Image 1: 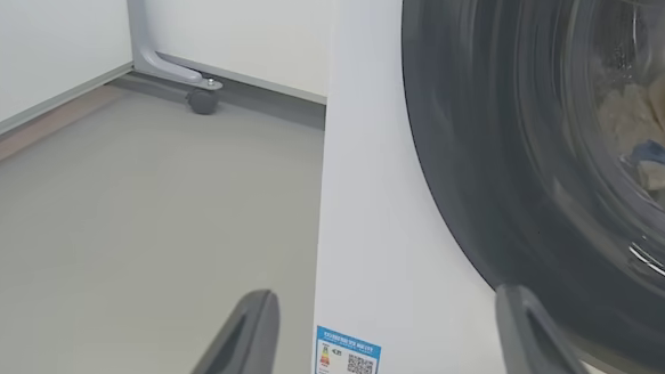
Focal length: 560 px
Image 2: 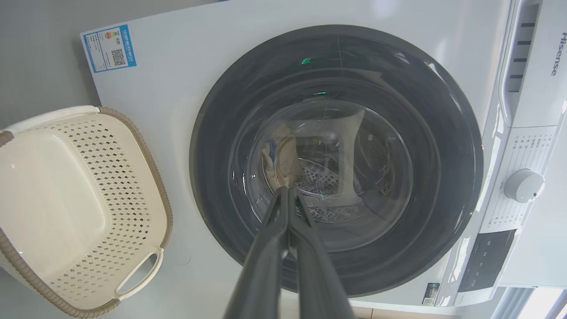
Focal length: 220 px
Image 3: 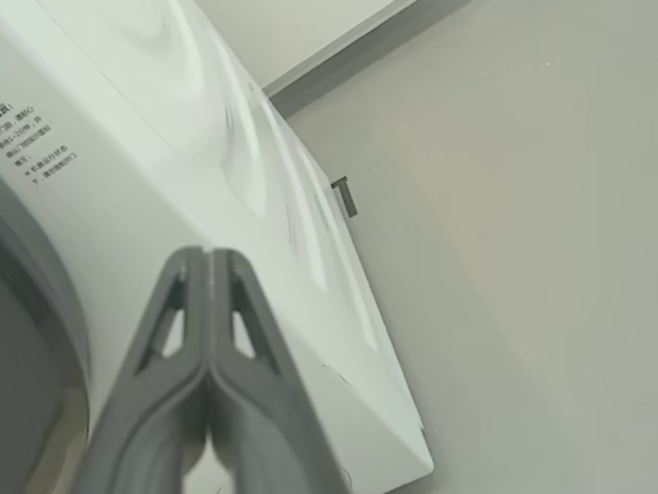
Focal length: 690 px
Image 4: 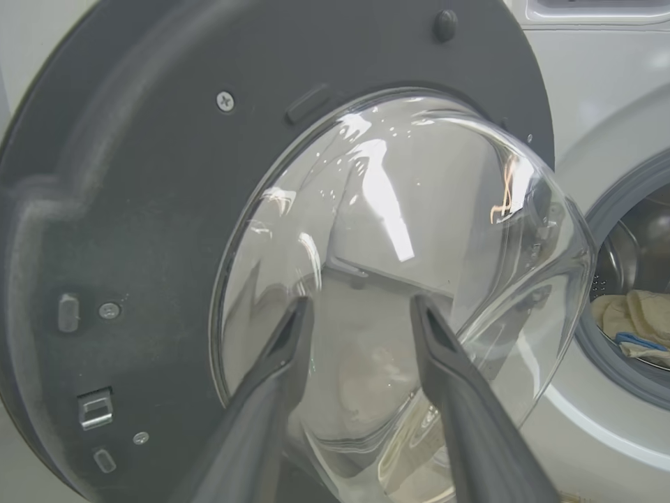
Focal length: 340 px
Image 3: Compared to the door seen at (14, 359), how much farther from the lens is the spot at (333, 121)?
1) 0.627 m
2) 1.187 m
1
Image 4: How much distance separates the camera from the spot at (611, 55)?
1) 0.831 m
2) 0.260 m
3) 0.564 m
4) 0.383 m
2
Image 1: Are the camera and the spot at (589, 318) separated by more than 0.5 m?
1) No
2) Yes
1
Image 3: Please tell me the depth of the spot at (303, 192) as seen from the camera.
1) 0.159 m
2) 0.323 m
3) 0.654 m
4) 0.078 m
3
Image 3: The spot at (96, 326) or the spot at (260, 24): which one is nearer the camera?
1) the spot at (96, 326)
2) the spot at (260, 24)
1
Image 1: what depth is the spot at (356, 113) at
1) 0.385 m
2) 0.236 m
1
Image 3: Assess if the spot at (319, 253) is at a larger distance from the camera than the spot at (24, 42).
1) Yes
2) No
1
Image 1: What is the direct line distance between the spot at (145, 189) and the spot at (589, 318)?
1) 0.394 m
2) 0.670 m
2
